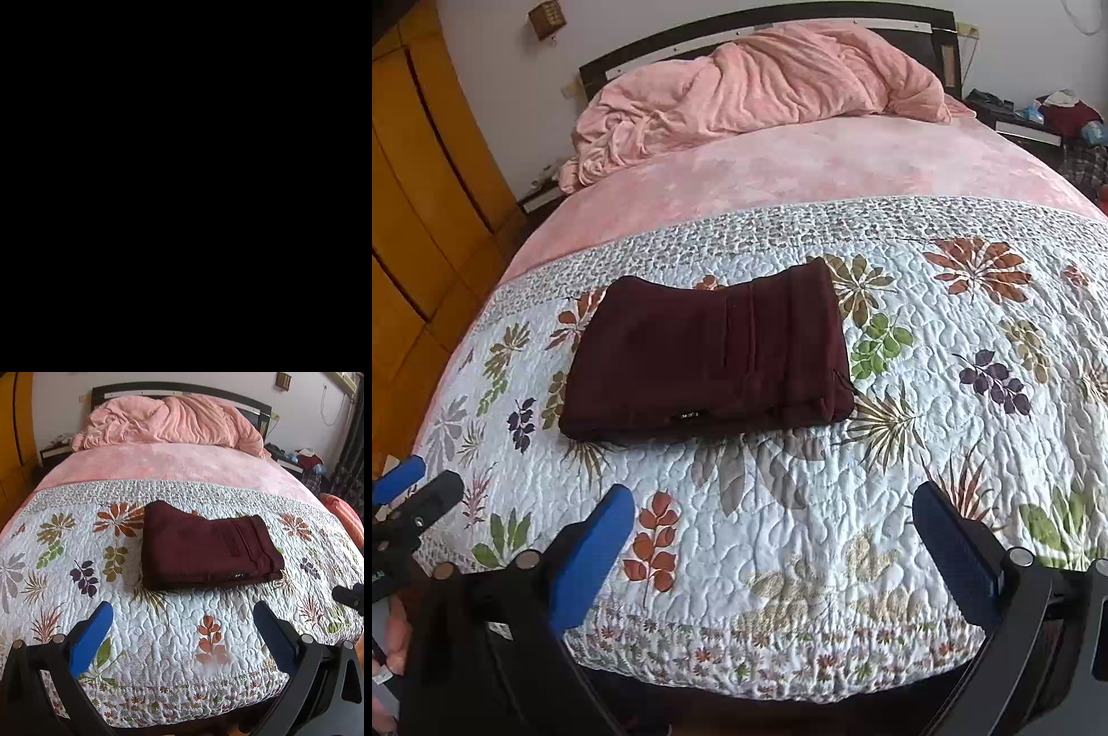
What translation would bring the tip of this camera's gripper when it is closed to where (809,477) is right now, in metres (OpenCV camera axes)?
(0.047, 0.053, 0.163)

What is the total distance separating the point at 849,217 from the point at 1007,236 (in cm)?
27.4

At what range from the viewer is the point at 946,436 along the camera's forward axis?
0.902 ft

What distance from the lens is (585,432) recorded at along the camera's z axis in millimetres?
327

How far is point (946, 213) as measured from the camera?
48.0cm

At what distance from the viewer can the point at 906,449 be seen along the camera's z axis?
27.9 centimetres

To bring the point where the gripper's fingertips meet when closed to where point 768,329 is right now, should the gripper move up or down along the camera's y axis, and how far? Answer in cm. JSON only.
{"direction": "up", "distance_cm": 8.0}

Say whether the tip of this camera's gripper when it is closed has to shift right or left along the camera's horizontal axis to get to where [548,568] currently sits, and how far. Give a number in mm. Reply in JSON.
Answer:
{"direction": "left", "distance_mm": 65}

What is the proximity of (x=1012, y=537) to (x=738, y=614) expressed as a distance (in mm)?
235

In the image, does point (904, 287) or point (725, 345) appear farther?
point (904, 287)

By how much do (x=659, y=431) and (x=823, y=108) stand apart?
1.238 meters

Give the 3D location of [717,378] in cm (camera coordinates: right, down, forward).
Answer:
(-2.0, 1.0, 30.7)

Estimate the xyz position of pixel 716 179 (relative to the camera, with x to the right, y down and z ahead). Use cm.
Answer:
(-6.8, -46.2, 76.7)

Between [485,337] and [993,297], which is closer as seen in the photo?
[993,297]

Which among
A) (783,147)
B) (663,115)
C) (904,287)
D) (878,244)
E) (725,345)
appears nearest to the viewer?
(725,345)

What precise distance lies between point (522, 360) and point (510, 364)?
3.5cm

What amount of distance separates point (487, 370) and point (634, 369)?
0.426 m

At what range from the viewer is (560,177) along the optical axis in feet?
3.667

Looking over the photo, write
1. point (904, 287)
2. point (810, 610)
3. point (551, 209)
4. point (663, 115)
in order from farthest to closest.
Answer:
1. point (551, 209)
2. point (663, 115)
3. point (904, 287)
4. point (810, 610)

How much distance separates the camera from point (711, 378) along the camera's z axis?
0.310 m

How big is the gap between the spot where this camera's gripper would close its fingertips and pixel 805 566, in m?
0.168

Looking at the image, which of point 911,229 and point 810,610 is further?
point 911,229

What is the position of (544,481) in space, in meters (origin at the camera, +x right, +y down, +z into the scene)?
(-0.242, 0.132, 0.359)

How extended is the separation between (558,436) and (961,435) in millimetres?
455

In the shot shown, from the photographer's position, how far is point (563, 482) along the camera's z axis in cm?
35.3

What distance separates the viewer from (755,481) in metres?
0.303

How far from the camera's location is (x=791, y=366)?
288mm
